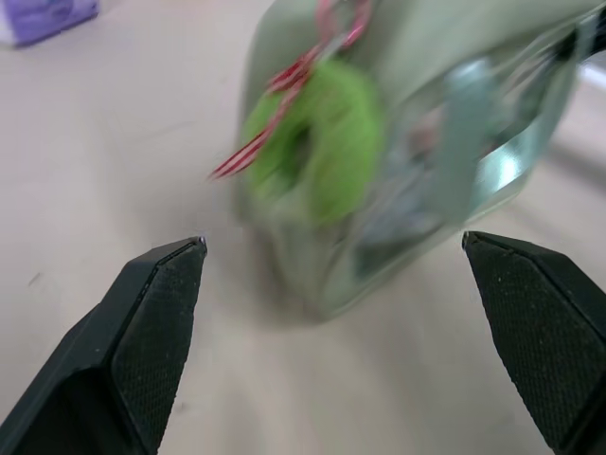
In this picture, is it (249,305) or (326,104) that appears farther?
(249,305)

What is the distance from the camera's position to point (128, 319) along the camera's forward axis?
0.06 metres

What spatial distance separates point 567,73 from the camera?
0.19 meters

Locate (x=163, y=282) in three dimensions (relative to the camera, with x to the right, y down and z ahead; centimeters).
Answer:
(-2.8, 1.1, 7.6)

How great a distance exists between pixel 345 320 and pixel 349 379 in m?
0.03

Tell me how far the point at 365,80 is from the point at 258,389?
147mm

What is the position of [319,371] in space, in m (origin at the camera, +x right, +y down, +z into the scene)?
(0.008, 0.075, 0.193)

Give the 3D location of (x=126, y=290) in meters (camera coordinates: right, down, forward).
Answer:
(-0.033, 0.012, 0.069)

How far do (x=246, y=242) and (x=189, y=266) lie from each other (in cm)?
15.0

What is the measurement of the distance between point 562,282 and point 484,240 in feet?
0.09

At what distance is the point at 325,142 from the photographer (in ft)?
0.40

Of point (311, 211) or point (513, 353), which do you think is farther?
point (311, 211)

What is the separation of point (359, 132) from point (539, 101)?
0.15 m

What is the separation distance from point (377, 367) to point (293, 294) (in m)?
0.06

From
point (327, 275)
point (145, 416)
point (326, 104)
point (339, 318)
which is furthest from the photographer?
point (339, 318)

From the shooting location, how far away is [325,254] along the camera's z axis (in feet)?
0.57

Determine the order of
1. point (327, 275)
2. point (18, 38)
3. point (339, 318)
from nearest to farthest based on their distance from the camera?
point (327, 275), point (339, 318), point (18, 38)

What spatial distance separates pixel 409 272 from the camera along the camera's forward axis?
0.800 feet

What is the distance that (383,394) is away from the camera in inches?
7.35

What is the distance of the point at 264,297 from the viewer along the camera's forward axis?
0.22m

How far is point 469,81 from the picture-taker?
0.13m

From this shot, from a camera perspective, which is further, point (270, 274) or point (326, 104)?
point (270, 274)

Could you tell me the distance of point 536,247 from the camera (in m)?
0.08
